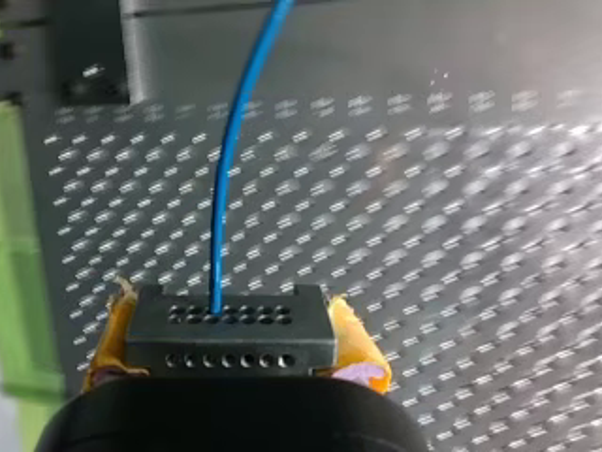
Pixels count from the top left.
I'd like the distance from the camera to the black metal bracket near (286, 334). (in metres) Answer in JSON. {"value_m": 0.109}
